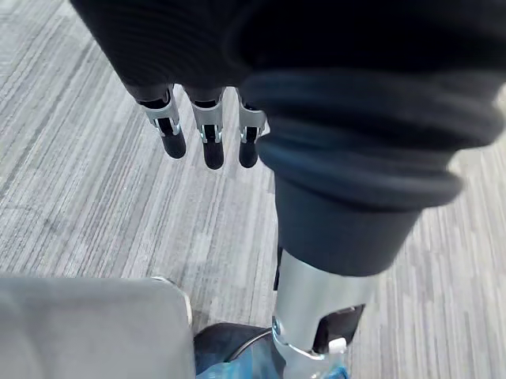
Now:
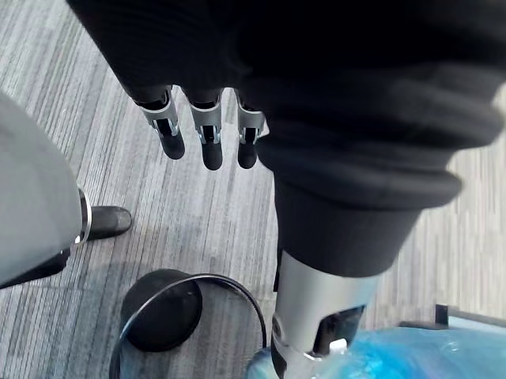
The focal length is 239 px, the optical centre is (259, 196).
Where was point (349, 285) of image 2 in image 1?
on the gripper
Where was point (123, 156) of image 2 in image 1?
[176, 231]
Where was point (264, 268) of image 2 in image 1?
hidden
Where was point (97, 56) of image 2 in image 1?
[159, 141]
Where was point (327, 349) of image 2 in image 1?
on the gripper
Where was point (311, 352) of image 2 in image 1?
on the gripper
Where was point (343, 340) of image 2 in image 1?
on the gripper
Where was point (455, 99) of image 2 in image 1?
on the gripper
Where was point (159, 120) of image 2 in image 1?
on the gripper
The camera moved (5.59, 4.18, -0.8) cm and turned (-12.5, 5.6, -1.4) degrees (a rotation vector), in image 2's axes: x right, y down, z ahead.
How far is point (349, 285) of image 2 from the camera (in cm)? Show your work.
Same point in image 1: it moves with the camera, so can't triangulate
Depth: about 7.2 cm
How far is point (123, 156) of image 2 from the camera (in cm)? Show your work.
Same point in image 1: (176, 231)
Lens distortion: small
Without the rotation = (176, 231) rotated by (12.5, -5.6, 1.4) degrees = (149, 176)
Parallax in x = 149 - 123 = 26 px
Pixels from centre = 149 - 259 = -110 px
Depth = (focal length * move right - pixels from centre * move ahead) / parallax = (239 * 5.59 - (-110) * (-0.8)) / 26 = (1336.01 - 88) / 26 = 1248.01 / 26 = 48.0 cm
